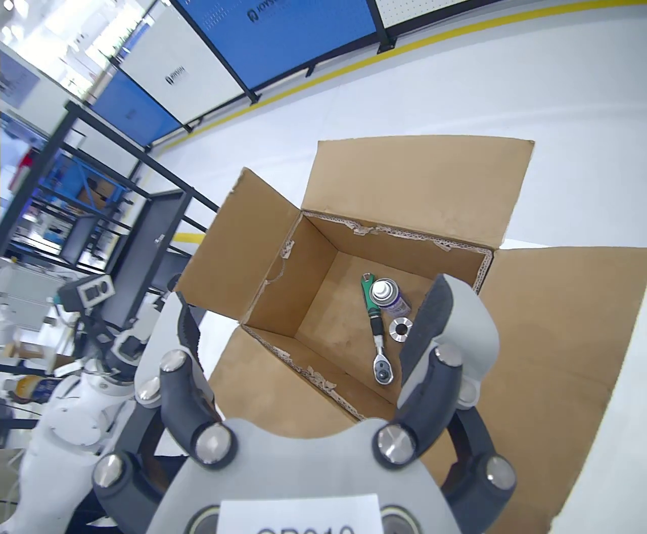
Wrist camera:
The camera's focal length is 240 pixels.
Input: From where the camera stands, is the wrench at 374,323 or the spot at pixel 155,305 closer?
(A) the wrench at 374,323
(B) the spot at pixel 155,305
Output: B
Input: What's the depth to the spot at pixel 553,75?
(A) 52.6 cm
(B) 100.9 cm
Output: B
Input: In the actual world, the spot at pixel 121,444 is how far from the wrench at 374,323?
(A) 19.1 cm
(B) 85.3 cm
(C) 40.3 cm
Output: C
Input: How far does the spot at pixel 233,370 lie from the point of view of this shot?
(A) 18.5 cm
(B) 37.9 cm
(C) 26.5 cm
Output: B
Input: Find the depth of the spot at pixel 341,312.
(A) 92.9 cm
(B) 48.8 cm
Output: B
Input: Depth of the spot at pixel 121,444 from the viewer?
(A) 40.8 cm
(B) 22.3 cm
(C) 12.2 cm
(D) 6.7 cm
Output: D
